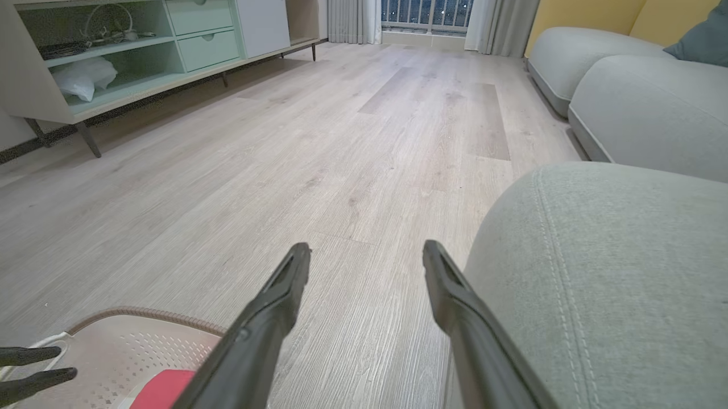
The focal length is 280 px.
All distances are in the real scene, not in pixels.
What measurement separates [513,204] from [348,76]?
1961 millimetres

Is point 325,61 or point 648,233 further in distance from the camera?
point 325,61

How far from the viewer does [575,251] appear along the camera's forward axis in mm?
222

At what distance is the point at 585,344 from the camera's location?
165 millimetres

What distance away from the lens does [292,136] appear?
3.972ft

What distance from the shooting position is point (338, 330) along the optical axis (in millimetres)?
529

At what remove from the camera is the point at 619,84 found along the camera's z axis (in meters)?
0.921

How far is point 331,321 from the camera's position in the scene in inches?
21.42

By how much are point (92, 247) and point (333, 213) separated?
606 millimetres

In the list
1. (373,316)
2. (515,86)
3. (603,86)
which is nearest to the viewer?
(373,316)

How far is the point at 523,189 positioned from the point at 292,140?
1010 millimetres

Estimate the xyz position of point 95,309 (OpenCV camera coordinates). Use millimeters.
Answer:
(-542, 212, 552)

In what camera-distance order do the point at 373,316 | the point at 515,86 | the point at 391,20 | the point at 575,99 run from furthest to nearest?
the point at 391,20, the point at 515,86, the point at 575,99, the point at 373,316

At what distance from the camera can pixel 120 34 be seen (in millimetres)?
1062

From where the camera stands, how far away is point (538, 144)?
1199 mm

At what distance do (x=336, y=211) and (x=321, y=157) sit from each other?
0.327m

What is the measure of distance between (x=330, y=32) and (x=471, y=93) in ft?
7.073

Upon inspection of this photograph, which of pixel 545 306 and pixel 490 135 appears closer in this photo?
pixel 545 306

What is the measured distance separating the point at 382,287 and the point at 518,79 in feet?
7.121

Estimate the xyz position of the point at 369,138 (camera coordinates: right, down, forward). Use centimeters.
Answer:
(2.5, -28.1, 120.7)

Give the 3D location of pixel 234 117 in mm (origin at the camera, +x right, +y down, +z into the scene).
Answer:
(-626, -424, 1370)

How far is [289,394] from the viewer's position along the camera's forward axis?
0.444m
